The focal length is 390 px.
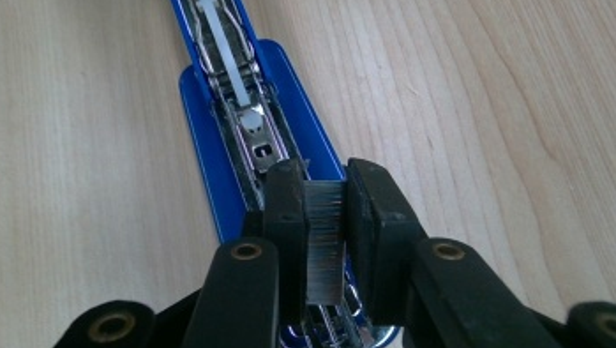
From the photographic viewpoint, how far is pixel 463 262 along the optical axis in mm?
69

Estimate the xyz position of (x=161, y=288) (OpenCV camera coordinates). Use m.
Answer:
(-0.059, 0.046, 0.151)

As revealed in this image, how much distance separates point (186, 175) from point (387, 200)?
106 mm

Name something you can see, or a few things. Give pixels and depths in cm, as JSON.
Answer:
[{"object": "staple strip", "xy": [325, 244], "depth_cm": 9.7}]

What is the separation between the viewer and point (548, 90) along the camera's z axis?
6.69 inches

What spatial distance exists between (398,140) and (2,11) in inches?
7.92

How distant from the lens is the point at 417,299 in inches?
2.84

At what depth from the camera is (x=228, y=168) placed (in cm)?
14.7

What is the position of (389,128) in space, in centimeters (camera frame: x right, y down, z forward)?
(3.5, -2.0, 16.7)

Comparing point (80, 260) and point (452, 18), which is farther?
point (452, 18)

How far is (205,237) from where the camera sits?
15.6 centimetres

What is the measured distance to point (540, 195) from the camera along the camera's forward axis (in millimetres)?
159

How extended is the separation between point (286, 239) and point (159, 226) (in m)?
0.100

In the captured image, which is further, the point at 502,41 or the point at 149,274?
the point at 502,41

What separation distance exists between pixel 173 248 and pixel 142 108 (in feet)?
0.212

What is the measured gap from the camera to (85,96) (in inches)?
6.74

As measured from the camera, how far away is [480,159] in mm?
163
